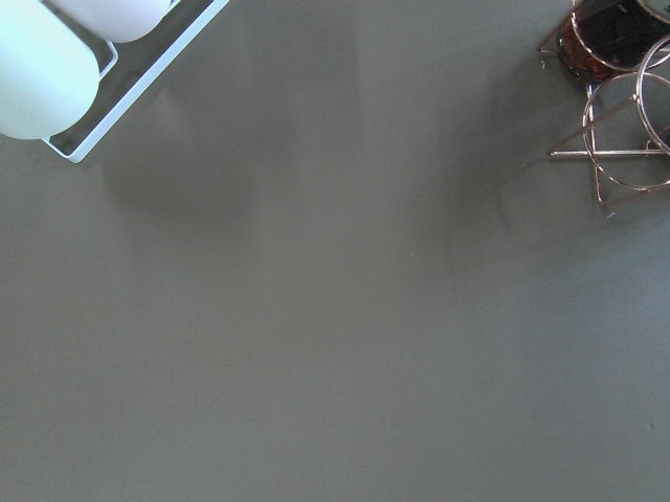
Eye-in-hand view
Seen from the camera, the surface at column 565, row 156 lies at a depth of 40.1 cm.
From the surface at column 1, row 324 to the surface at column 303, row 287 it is 22.4 cm.
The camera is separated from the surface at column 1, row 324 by 35.8 cm.
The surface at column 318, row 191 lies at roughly 38.4 cm from the camera.
